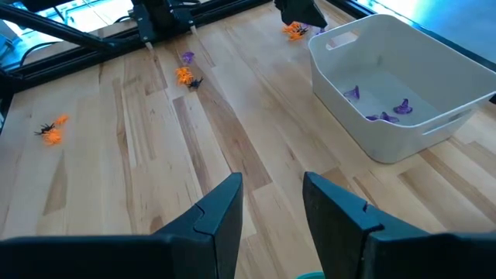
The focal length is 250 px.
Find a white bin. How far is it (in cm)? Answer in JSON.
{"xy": [403, 85], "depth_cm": 37.9}
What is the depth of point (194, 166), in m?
0.354
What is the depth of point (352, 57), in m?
0.403
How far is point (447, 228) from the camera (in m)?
0.258
